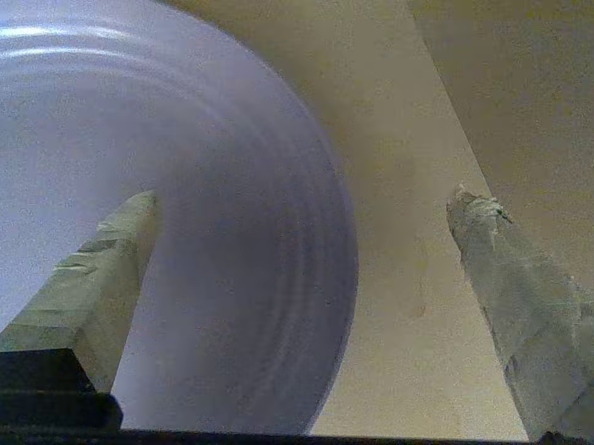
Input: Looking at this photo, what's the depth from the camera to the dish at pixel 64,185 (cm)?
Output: Approx. 16.2 centimeters
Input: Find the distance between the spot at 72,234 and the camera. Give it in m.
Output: Approx. 0.157 meters
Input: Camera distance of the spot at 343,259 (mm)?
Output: Approx. 169 millimeters
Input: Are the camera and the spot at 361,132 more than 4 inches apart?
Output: Yes
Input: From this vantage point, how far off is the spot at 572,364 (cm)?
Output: Approx. 7.6 centimeters
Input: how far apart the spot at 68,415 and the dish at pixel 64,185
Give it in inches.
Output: Approx. 5.0 inches
